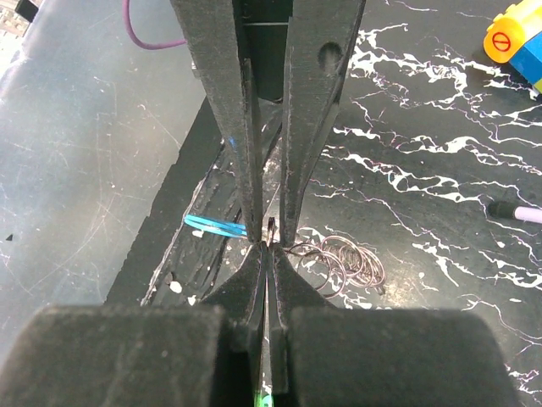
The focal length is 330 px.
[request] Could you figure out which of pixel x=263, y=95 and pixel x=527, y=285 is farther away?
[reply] Pixel x=527, y=285, by depth.
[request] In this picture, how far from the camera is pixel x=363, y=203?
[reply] 40.1 centimetres.
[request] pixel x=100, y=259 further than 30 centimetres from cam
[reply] Yes.
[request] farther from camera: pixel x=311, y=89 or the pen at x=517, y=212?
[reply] Probably the pen at x=517, y=212.
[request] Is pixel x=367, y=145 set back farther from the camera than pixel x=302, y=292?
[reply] Yes.
